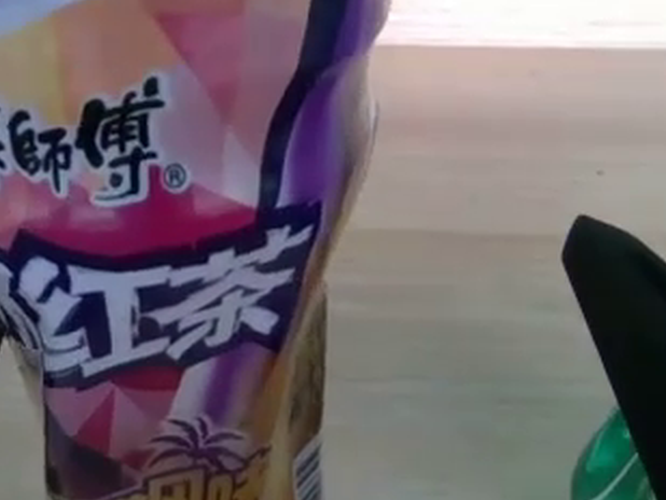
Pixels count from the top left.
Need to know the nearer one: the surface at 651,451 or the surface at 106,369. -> the surface at 106,369
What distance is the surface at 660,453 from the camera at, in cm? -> 10.0 cm
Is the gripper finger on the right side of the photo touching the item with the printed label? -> No, there is a gap
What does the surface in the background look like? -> Pale, light brown wood
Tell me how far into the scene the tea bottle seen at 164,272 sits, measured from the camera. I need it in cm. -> 7.1 cm
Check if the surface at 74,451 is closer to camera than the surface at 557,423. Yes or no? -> yes
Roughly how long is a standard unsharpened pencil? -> About 19 cm
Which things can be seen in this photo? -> A tea bottle with a colourful Chinese label, a black gripper finger and part of a shiny green object are in view.
